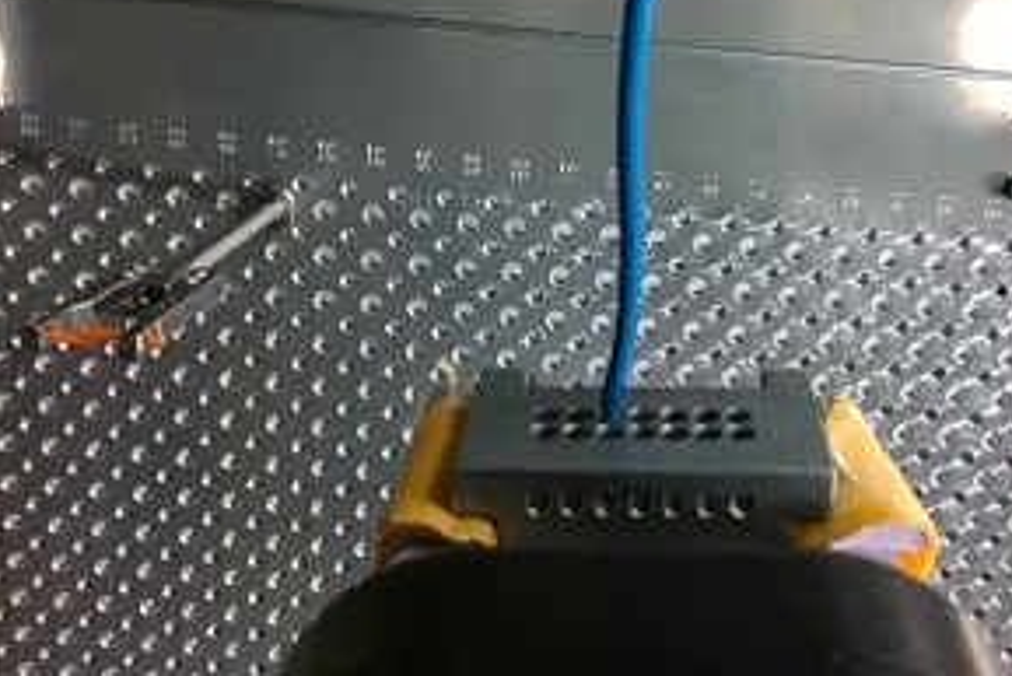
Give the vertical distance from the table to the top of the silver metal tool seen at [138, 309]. It reaches 6.5 in.
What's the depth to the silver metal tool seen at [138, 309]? Somewhere near 12.2 in.
